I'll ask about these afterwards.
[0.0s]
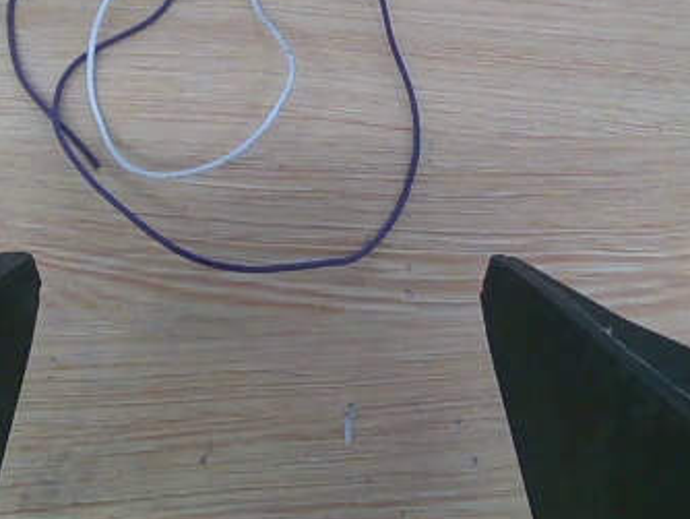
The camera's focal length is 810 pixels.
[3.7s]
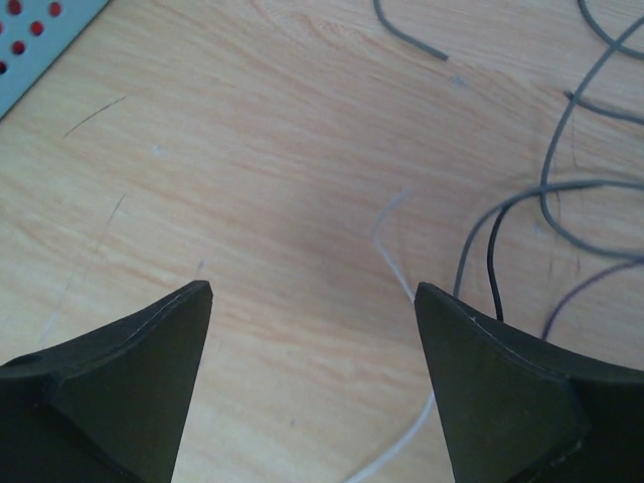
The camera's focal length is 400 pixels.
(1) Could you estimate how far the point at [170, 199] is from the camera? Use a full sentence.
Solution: The depth at the point at [170, 199] is 21.6 centimeters.
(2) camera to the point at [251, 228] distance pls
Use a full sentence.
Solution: From the lens, the point at [251, 228] is about 20.8 centimeters away.
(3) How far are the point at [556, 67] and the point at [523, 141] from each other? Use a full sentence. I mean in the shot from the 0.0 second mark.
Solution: Measured point to point, the point at [556, 67] and the point at [523, 141] are 3.5 centimeters apart.
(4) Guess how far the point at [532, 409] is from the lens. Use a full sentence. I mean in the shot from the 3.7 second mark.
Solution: The point at [532, 409] appears at a camera distance of 6.8 centimeters.
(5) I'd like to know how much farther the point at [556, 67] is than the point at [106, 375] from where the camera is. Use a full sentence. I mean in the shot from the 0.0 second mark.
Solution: Relative to the point at [106, 375], the point at [556, 67] is further back by 7.0 centimeters.
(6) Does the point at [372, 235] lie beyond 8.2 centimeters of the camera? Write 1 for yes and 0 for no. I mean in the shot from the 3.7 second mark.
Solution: 1
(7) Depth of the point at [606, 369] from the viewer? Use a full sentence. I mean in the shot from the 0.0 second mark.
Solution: The point at [606, 369] lies at roughly 10.2 centimeters from the camera.
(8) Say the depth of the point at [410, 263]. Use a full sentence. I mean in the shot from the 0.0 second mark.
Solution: In camera coordinates, the point at [410, 263] has a depth of 22.8 centimeters.
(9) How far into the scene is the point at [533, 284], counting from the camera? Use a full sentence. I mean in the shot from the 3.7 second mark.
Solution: Relative to the camera, the point at [533, 284] sits at a depth of 18.7 centimeters.
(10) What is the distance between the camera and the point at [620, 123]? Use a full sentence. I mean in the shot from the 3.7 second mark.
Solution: The distance between the camera and the point at [620, 123] comes out to 19.9 centimeters.
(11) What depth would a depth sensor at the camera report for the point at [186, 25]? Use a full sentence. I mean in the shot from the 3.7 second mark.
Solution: From where the picture was taken, the point at [186, 25] is about 23.9 centimeters away.
